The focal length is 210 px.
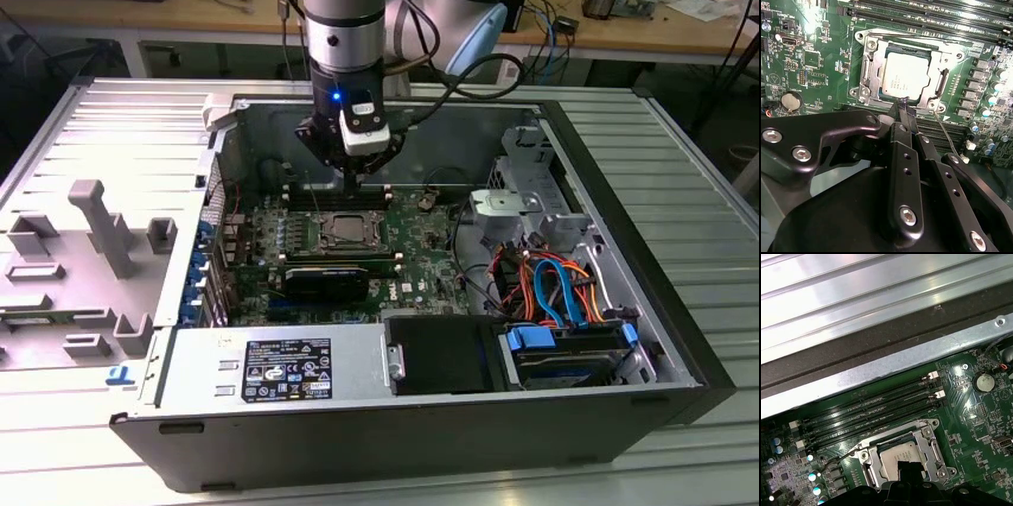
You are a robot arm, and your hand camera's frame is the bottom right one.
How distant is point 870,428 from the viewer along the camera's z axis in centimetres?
22.0

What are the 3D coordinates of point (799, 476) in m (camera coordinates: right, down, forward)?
(-0.092, 0.102, 0.219)

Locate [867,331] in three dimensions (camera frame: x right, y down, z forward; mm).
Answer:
(-7, -18, 76)

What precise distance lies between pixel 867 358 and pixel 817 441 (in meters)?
0.17

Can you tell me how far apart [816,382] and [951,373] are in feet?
0.59

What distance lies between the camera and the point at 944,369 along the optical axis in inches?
8.95

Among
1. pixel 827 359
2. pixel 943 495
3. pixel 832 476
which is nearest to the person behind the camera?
pixel 827 359

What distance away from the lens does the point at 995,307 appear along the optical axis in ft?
0.26

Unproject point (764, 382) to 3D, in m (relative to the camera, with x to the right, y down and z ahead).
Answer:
(-0.044, 0.001, 0.076)

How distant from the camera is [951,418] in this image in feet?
0.73

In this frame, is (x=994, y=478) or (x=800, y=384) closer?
(x=800, y=384)

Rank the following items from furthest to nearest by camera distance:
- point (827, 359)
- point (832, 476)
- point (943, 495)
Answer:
point (832, 476) → point (943, 495) → point (827, 359)

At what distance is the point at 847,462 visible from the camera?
0.722ft

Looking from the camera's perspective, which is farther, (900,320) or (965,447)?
(965,447)

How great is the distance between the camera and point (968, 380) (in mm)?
227

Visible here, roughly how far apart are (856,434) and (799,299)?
16.9 centimetres

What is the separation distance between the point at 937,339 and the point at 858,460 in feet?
0.59

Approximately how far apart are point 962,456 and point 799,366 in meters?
0.20

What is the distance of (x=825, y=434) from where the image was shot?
220mm

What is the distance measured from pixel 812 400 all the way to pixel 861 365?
2.2 cm

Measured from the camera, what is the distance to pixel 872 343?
3.01 inches

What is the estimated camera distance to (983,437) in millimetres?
223
